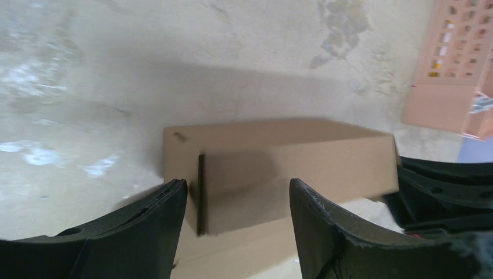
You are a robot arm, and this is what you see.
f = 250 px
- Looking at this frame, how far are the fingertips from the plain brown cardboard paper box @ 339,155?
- Approx. 8.4 centimetres.
